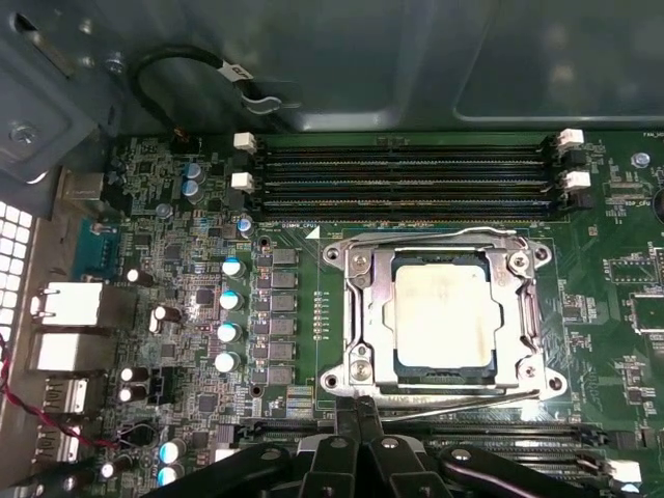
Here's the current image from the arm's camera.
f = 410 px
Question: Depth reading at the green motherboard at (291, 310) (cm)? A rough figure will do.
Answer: 18

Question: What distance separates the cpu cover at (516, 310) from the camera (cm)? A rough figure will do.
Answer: 17

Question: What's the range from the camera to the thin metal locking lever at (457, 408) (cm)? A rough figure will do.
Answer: 17

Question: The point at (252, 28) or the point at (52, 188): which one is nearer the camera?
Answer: point at (252, 28)

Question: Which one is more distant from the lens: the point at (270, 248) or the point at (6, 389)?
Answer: point at (270, 248)

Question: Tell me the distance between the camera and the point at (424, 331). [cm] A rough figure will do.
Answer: 17

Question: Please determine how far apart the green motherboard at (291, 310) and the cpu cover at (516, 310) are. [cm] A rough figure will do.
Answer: 10

